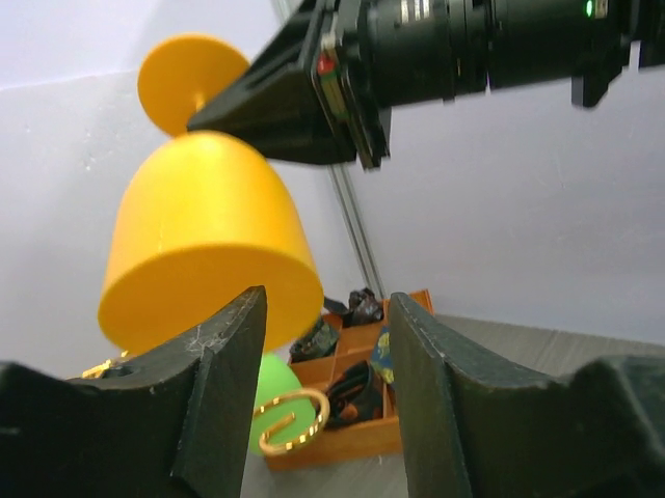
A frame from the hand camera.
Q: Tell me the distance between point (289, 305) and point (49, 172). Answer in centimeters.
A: 56.0 centimeters.
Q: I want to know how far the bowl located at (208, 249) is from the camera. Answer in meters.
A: 0.129 meters.
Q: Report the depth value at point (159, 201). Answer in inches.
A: 5.8 inches.
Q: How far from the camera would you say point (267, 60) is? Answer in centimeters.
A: 22.1 centimeters.
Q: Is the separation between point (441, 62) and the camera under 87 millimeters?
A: No.
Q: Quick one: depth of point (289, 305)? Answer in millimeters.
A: 159 millimeters.
